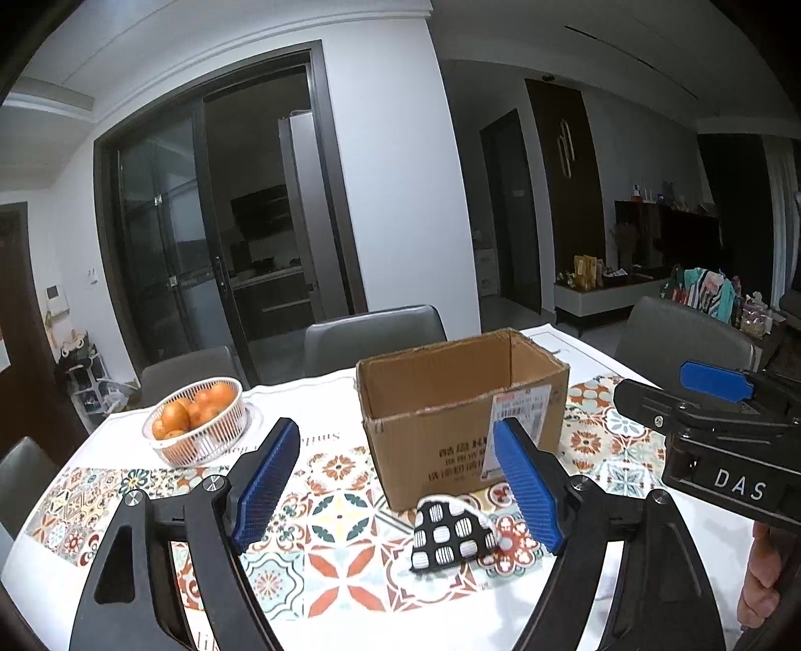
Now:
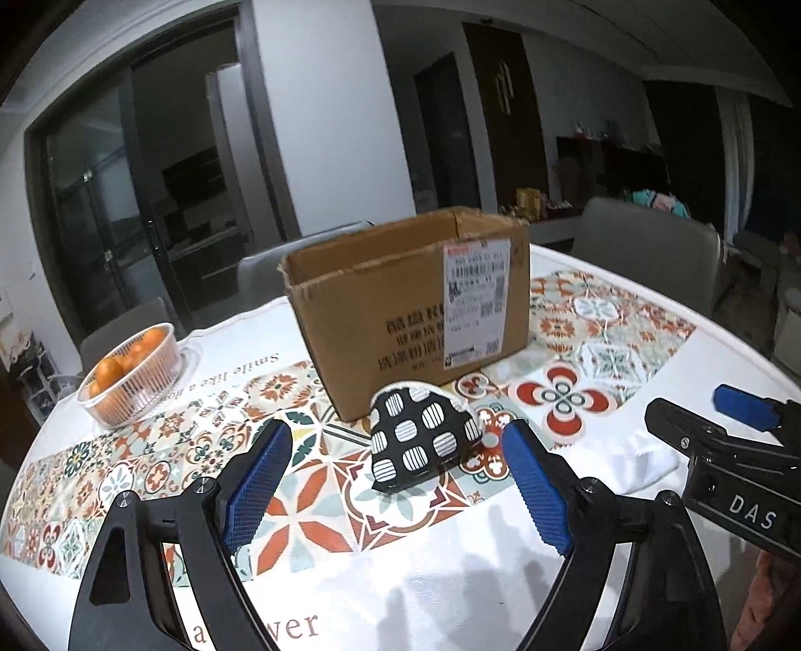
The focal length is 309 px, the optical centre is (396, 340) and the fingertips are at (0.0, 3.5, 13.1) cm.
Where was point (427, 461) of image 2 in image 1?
[453, 558]
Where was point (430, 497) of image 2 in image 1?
[451, 581]
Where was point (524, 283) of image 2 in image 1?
[559, 413]
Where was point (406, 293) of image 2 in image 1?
[458, 430]
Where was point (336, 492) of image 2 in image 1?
[379, 567]
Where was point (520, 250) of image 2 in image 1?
[559, 391]
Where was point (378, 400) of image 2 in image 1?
[424, 506]
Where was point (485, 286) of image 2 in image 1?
[524, 421]
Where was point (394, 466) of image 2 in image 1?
[428, 558]
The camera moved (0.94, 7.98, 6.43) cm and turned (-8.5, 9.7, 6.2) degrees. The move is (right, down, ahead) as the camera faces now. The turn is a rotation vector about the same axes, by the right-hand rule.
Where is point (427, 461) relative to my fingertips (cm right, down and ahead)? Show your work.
Match in image 1: (453, 558)
Lens distortion: too large to triangulate
Depth by eye: about 21.1 cm
Right of the camera: about 2.2 cm
Down from the camera: about 8.8 cm
From the fingertips = (right, down, depth) - fingertips = (2.2, 8.8, 21.1) - (0.0, 3.5, 13.1) = (2.2, 5.3, 8.0) cm
Between the fingers? no
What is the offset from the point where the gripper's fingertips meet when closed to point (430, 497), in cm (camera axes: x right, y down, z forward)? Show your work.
Match in image 1: (451, 581)
Lens distortion: too large to triangulate
Depth by eye: about 21.5 cm
Right of the camera: about 2.6 cm
Down from the camera: about 12.0 cm
From the fingertips = (right, down, depth) - fingertips = (2.6, 12.0, 21.5) - (0.0, 3.5, 13.1) = (2.6, 8.5, 8.4) cm
Between the fingers? no
